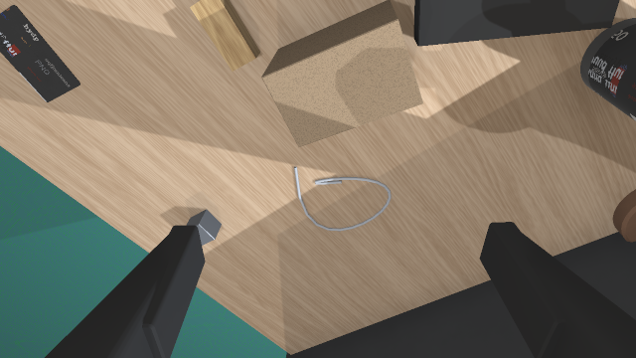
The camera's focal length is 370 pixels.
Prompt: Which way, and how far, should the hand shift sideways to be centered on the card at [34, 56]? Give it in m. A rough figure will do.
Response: About 0.30 meters to the left, I think.

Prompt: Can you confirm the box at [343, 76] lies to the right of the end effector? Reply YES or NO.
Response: YES

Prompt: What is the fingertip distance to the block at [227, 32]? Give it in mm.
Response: Around 280 millimeters to the block at [227, 32].

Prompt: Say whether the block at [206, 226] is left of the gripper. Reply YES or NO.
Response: YES

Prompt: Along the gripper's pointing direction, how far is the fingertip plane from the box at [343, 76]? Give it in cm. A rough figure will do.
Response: Looks like 20 centimeters.

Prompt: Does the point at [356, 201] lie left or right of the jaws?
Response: My answer: right.

